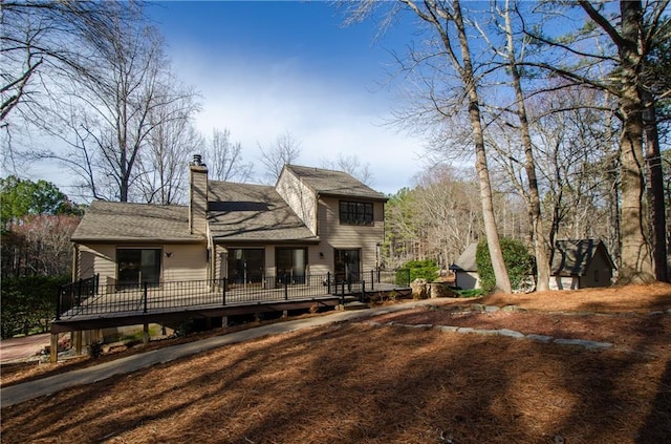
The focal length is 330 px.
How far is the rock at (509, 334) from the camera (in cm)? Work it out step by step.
Edges: (498, 330), (524, 336)
Actual size ≈ 39.7 cm
Size in the image = √((524 − 498)² + (336 − 330)²) = 27 px
Distance = focal length × actual size ÷ size in the image = 330 × 39.7 ÷ 27 = 485.2 cm
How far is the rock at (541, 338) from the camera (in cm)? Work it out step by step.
Edges: (526, 336), (552, 340)
Actual size ≈ 36.4 cm
Size in the image = √((552 − 526)² + (340 − 336)²) = 26 px
Distance = focal length × actual size ÷ size in the image = 330 × 36.4 ÷ 26 = 462.0 cm
